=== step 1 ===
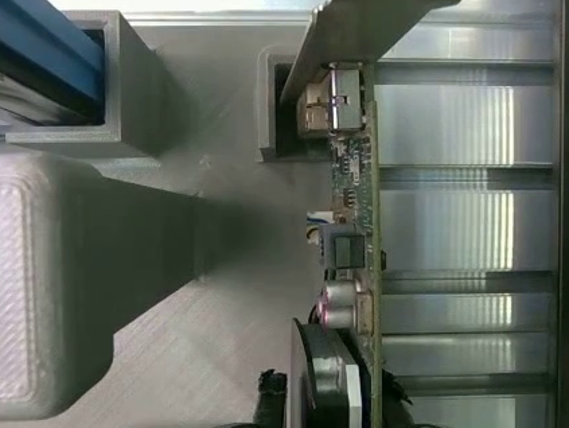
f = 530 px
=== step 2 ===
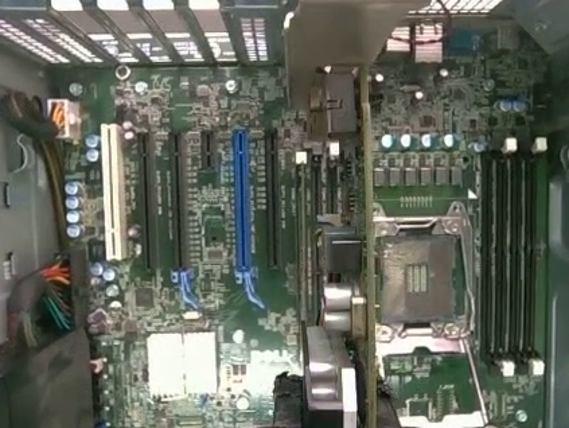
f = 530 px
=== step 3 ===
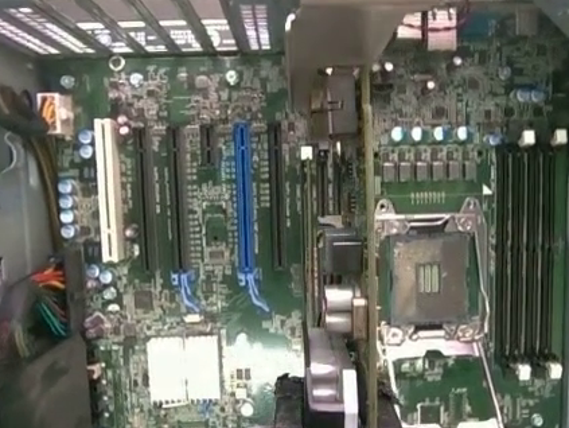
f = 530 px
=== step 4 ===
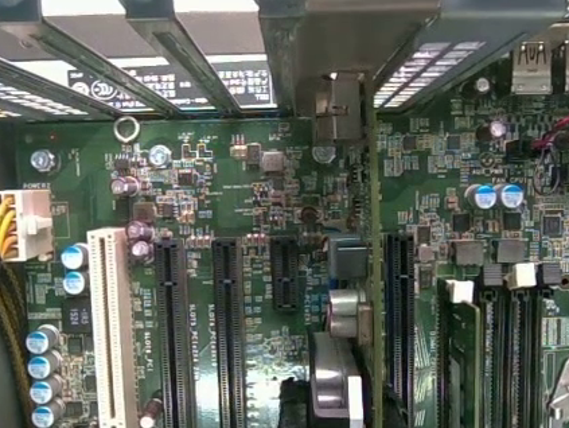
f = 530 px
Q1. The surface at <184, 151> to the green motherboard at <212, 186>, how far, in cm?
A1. 1.6

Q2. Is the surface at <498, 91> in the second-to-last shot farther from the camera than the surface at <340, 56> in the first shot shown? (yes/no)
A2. Yes

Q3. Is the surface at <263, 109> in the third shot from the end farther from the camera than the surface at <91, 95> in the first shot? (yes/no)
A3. Yes

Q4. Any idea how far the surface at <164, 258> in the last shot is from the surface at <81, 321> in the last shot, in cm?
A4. 3.8

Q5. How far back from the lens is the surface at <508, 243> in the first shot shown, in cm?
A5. 19.8

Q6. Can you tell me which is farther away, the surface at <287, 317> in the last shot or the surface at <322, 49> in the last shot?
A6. surface at <287, 317> in the last shot

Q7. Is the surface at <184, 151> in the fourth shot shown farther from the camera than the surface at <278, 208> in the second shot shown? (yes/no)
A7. No

